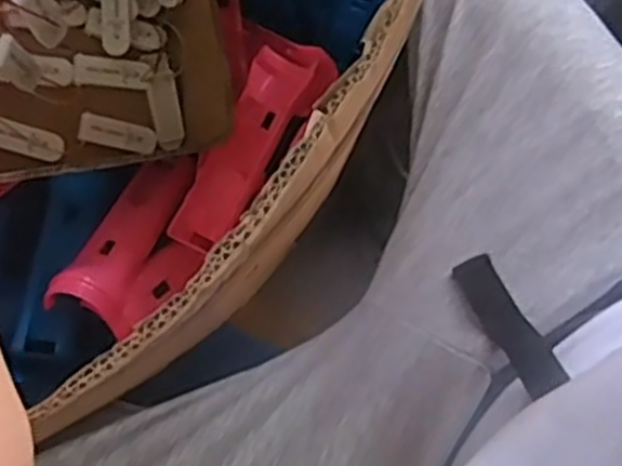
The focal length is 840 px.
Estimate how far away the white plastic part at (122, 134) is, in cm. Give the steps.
Endpoints: (78, 126), (157, 145)
Actual size ≈ 6.1 cm
Size in the image = √((157 − 78)² + (145 − 126)²) = 81 px
Distance = focal length × actual size / size in the image = 840 × 6.1 / 81 = 63.3 cm
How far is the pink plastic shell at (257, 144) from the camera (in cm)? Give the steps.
Endpoints: (307, 46), (177, 242)
Actual size ≈ 17.2 cm
Size in the image = √((307 − 177)² + (242 − 46)²) = 235 px
Distance = focal length × actual size / size in the image = 840 × 17.2 / 235 = 61.5 cm
